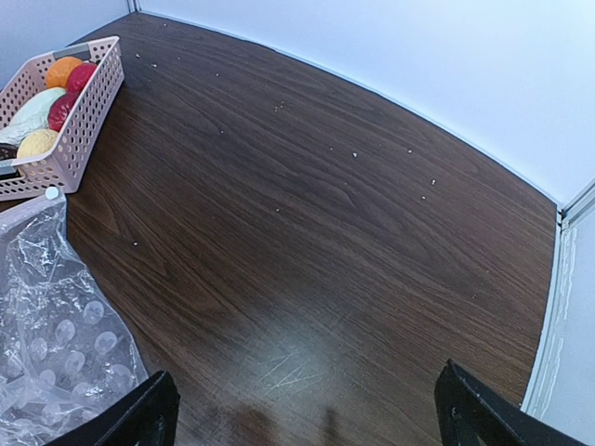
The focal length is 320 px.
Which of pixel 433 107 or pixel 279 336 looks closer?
pixel 279 336

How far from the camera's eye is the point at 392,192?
0.379 meters

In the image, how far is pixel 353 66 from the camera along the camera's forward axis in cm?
51.1

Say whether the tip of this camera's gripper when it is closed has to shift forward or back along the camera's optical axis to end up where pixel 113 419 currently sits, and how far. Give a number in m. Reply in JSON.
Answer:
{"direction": "back", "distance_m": 0.033}

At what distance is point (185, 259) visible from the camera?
1.002 feet

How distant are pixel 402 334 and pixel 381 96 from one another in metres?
0.388

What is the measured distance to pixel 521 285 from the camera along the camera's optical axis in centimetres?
32.4

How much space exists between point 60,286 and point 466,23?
619 millimetres

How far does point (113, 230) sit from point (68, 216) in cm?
7.8

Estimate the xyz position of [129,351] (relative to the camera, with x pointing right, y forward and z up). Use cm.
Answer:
(-15.7, 24.0, -11.9)

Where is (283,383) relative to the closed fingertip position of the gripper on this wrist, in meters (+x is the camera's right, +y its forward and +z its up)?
(-0.018, 0.160, -0.088)

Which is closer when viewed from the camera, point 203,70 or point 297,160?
point 297,160

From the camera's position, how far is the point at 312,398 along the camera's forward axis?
0.247m

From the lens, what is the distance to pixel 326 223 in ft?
1.135

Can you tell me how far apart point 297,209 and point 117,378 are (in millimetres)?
255

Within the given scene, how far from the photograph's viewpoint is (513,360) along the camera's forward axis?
10.70 inches

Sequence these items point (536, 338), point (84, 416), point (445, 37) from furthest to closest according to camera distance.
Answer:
point (445, 37), point (536, 338), point (84, 416)

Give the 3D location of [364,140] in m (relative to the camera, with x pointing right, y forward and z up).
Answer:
(0.088, 0.426, 0.112)

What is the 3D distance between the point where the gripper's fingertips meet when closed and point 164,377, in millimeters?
47

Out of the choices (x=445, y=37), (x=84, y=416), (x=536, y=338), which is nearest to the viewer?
(x=84, y=416)

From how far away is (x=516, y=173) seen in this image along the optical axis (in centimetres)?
45.4

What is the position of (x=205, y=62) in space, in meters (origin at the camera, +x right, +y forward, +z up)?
(-0.176, 0.510, 0.290)

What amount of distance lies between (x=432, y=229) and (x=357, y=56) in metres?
0.334

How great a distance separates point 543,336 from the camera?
0.942ft

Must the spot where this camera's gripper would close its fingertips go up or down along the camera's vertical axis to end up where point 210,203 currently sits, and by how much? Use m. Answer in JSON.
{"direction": "up", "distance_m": 0.074}

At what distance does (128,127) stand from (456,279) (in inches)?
19.00

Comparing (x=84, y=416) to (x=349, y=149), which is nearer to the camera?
(x=84, y=416)
